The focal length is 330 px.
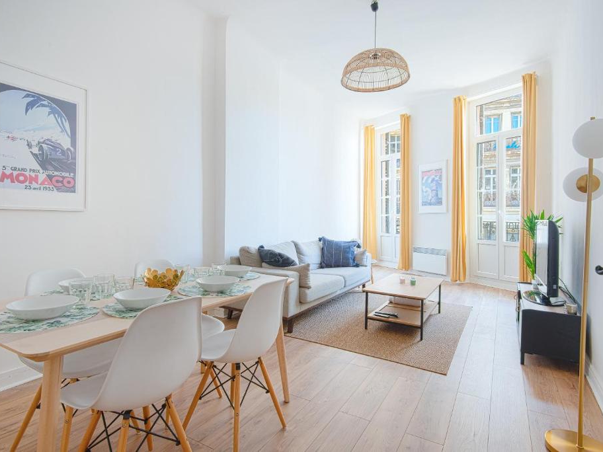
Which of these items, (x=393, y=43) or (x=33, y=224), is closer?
(x=33, y=224)

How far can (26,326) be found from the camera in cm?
113

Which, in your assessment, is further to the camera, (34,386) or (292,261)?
(292,261)

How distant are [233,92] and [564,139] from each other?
369 cm

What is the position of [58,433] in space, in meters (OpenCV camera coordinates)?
(-1.30, 1.11, 1.70)

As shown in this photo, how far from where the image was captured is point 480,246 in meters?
5.64

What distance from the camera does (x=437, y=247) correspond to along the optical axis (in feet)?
20.1

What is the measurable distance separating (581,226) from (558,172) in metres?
1.74

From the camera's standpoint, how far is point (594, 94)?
2.40 metres

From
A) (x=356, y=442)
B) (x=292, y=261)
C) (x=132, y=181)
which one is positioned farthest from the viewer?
(x=292, y=261)

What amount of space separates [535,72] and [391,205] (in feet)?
10.5

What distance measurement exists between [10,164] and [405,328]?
3.54 meters

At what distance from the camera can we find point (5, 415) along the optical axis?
182 centimetres

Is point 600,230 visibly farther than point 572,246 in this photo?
No

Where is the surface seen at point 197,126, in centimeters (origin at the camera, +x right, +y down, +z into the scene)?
(-113, -108, 351)

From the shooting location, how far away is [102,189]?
8.55 ft

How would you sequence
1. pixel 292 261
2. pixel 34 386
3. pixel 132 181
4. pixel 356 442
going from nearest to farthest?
pixel 356 442 → pixel 34 386 → pixel 132 181 → pixel 292 261

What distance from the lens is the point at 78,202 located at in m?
2.43

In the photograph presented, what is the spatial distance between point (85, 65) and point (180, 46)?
1.09 m

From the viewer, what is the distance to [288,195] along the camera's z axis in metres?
5.03

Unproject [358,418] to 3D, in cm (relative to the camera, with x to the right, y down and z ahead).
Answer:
(32, 110, 189)

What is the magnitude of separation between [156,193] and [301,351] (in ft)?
6.47

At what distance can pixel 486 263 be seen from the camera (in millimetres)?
5565
